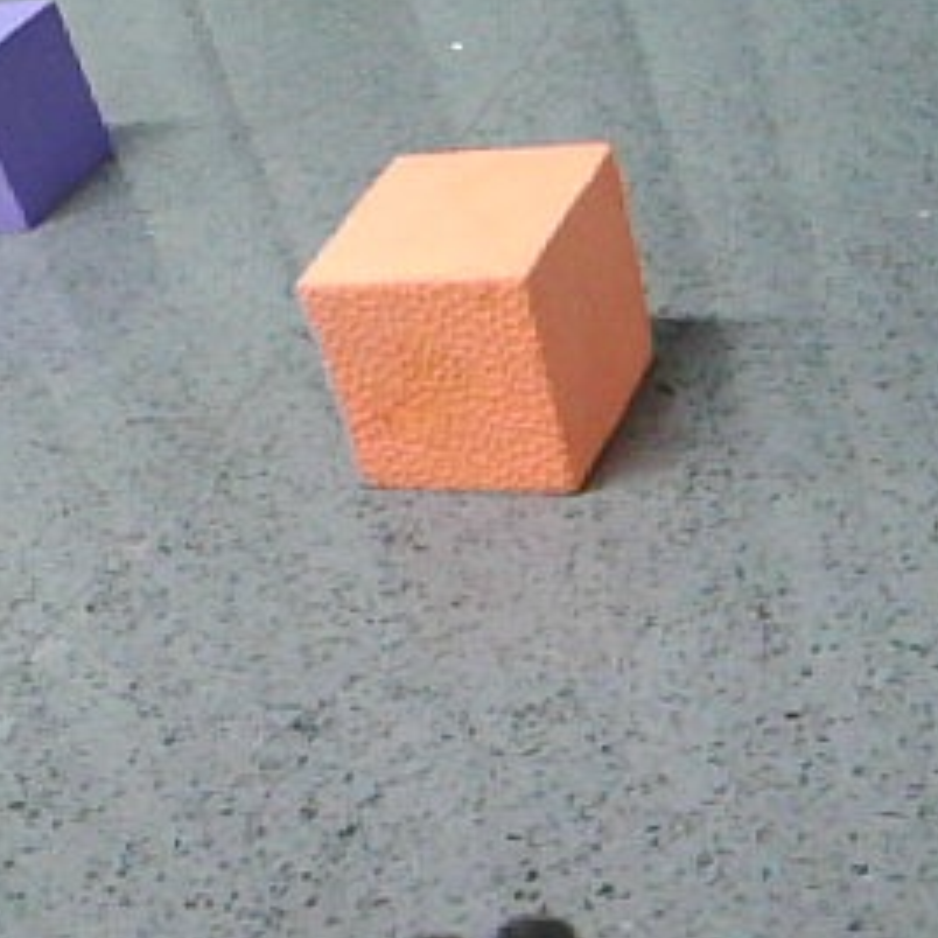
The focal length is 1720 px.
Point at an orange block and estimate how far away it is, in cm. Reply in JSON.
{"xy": [470, 295], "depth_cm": 37.9}
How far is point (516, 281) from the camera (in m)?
0.372
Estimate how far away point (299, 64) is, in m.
0.659
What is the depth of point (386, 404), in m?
0.409
